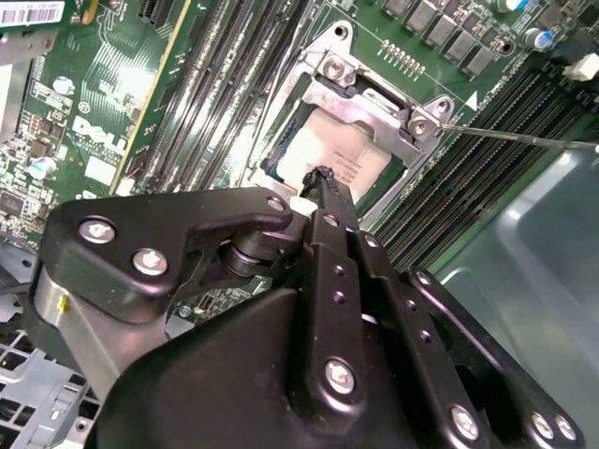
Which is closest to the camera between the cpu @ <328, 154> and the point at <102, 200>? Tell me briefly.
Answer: The point at <102, 200>, by the look of it.
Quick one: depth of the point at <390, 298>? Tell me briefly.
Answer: That's 9.7 centimetres.
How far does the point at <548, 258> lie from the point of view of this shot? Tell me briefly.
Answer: Around 16.2 centimetres.
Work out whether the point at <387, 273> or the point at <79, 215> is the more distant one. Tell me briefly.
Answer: It would be the point at <387, 273>.
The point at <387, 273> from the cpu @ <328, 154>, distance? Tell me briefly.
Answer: About 7.7 centimetres, straight-line.
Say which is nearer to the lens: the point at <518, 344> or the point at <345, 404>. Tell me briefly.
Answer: Should be the point at <345, 404>.
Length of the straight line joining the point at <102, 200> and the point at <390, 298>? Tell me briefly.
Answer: My estimate is 7.4 centimetres.
